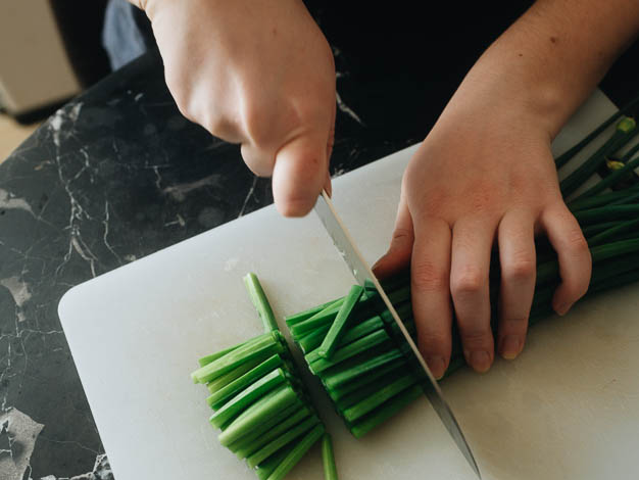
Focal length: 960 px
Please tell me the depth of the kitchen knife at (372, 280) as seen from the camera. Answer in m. Approx. 0.514 m
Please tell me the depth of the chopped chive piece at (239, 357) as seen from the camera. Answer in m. Approx. 0.555 m
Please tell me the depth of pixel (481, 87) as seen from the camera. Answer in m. Approx. 0.615 m
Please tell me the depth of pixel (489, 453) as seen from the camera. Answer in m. Approx. 0.548 m
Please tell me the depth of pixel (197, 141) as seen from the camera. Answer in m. Approx. 0.679 m
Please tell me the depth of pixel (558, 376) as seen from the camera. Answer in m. Approx. 0.571 m
